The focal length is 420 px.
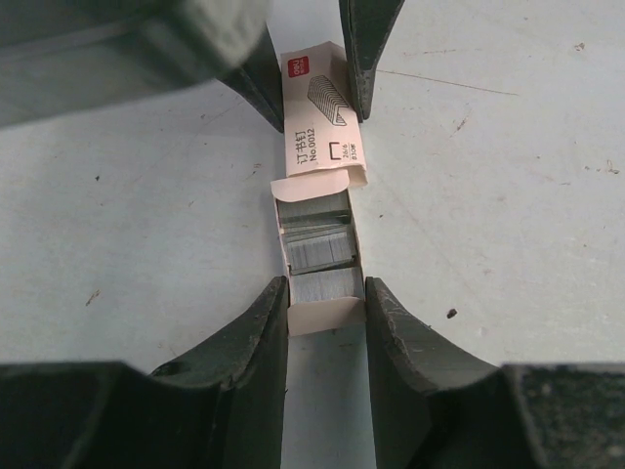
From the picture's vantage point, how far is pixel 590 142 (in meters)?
0.159

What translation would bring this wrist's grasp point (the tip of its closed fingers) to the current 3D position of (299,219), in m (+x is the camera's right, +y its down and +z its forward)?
(-0.011, -0.024, 0.006)

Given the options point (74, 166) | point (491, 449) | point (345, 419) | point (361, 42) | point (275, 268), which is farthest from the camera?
point (74, 166)

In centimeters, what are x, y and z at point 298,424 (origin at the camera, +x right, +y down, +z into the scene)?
(-0.5, 6.5, 14.4)

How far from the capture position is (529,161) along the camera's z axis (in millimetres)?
160

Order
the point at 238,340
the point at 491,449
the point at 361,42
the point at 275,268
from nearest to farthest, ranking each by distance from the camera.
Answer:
the point at 491,449, the point at 238,340, the point at 361,42, the point at 275,268

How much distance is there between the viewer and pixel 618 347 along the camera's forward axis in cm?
13.5

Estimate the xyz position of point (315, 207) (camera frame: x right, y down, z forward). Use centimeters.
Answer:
(0.1, -1.0, 15.3)

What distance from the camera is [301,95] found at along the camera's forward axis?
0.160 metres

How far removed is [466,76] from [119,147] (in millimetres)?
156

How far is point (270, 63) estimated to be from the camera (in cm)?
15.1

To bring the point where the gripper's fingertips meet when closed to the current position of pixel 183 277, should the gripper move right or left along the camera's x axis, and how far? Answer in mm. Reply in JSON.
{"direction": "left", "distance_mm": 57}

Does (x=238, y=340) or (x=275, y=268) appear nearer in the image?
(x=238, y=340)

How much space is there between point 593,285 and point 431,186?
2.66 inches

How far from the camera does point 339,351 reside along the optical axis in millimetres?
149

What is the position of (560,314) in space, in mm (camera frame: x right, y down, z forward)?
(86, 28, 141)

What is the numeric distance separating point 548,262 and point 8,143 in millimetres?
241

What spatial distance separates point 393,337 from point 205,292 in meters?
0.095

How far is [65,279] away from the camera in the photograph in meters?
0.176

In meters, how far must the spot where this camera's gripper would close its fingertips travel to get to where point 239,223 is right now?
0.047

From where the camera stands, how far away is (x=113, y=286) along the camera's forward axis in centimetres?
17.1

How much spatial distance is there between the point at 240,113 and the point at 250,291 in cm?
8.0

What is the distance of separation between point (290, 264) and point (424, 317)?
0.052 meters

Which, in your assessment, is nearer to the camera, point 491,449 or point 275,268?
point 491,449

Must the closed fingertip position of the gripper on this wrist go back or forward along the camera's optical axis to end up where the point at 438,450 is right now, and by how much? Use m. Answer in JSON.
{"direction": "back", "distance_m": 0.096}

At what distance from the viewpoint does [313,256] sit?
151 mm

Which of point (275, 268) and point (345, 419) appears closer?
point (345, 419)
